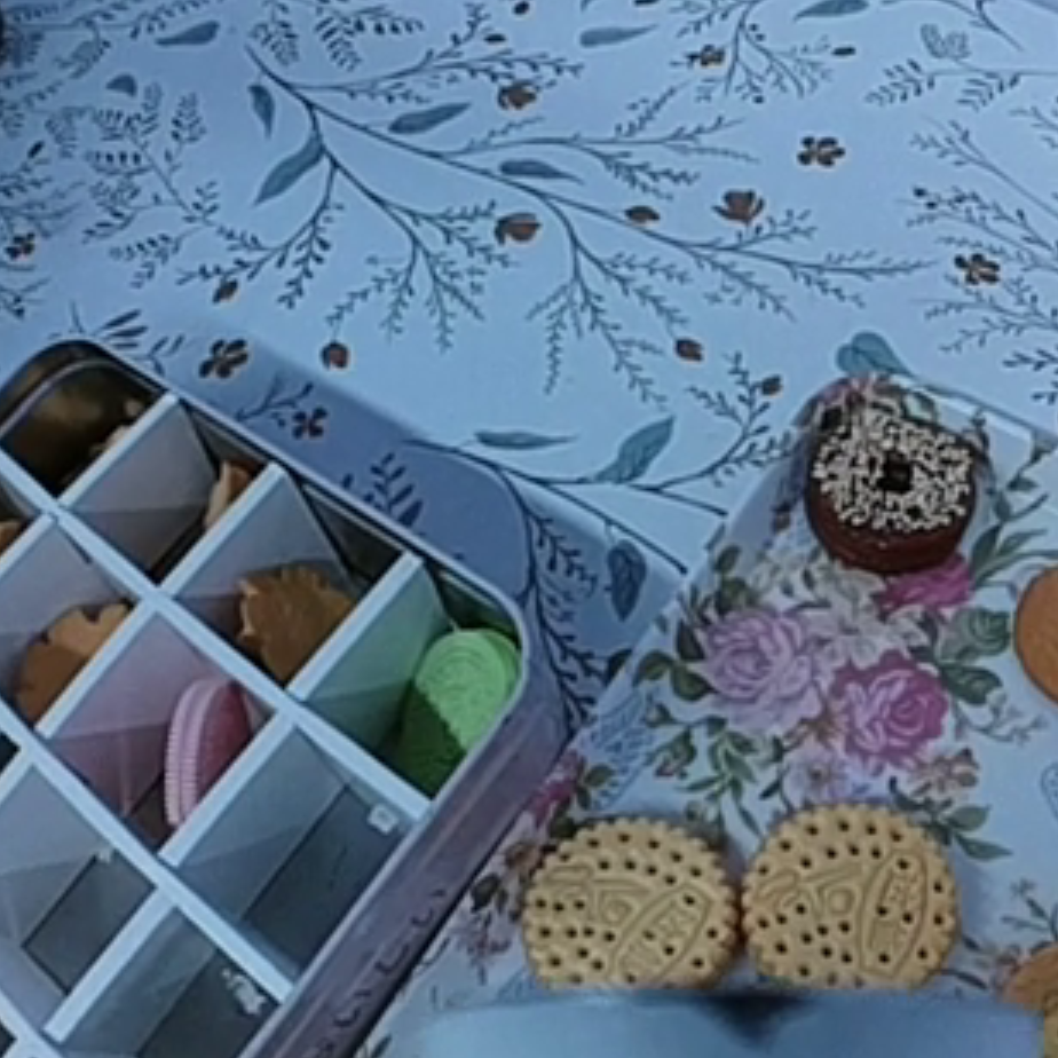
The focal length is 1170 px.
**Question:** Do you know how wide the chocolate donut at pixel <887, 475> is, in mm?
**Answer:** 42

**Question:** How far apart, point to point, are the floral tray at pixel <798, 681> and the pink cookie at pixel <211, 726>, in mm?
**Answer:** 140

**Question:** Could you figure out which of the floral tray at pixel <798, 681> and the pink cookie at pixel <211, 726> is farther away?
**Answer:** floral tray

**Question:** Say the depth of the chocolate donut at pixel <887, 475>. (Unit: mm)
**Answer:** 299

